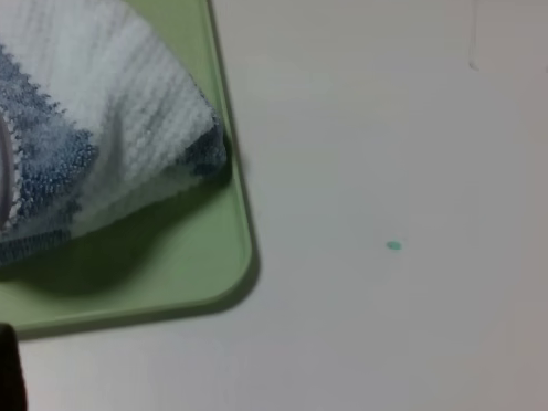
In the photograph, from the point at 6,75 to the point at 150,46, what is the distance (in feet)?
0.275

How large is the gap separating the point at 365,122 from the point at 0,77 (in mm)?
241

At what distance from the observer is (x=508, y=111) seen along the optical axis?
19.47 inches

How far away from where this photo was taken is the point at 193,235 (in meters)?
0.410

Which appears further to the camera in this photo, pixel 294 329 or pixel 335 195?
pixel 335 195

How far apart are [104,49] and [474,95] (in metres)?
0.271

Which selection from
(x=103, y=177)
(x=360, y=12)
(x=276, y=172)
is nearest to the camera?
(x=103, y=177)

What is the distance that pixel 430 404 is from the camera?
36.7 centimetres

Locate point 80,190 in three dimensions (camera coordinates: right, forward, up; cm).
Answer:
(-10.0, 34.5, 0.8)

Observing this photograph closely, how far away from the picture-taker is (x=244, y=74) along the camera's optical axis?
0.499m

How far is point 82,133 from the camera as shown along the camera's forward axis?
0.342m

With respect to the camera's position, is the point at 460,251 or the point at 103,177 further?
the point at 460,251

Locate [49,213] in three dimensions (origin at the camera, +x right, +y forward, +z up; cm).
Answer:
(-11.2, 33.4, -0.4)

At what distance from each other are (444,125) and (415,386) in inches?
7.76

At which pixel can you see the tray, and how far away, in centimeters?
[168, 263], 39.8 centimeters

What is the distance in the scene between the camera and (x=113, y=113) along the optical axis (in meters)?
0.360

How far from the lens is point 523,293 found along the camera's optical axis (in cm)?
40.9

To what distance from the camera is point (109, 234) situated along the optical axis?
406 millimetres
